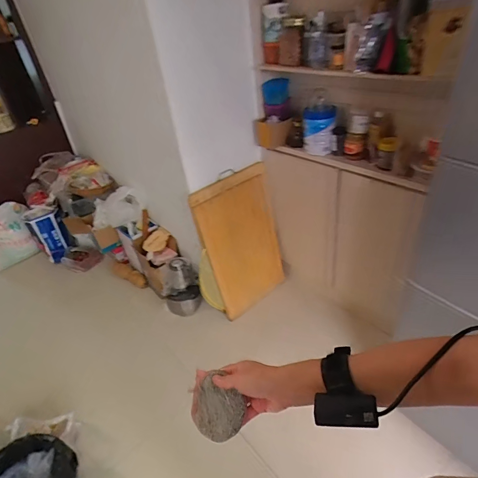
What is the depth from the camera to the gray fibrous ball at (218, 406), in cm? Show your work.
Opposite edges: (218, 369), (218, 443)
Real size across the line of sight: about 11.2 cm
Size in the image = 443 - 369 = 74 px
Focal length: about 340 px
Depth = focal length * real size / size in the image = 340 * 11.2 / 74 = 51.5 cm
